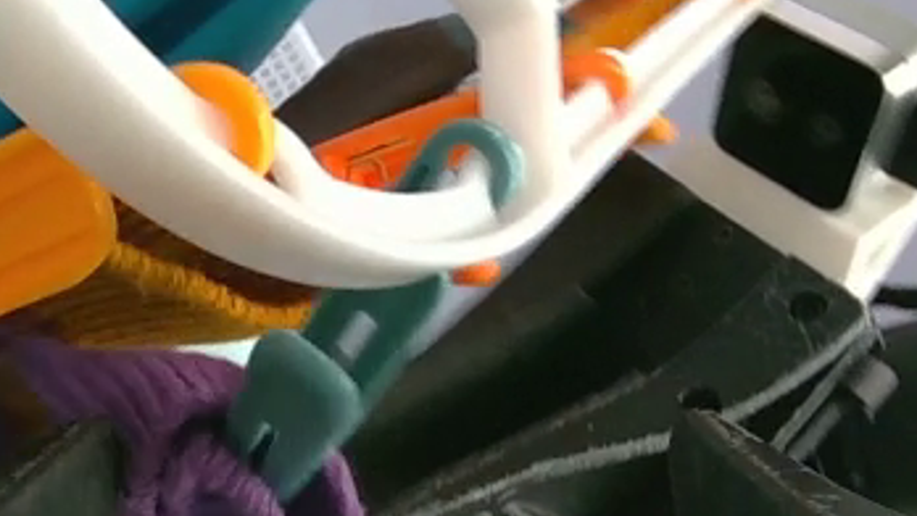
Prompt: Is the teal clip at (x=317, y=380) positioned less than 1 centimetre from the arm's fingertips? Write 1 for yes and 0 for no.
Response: 0

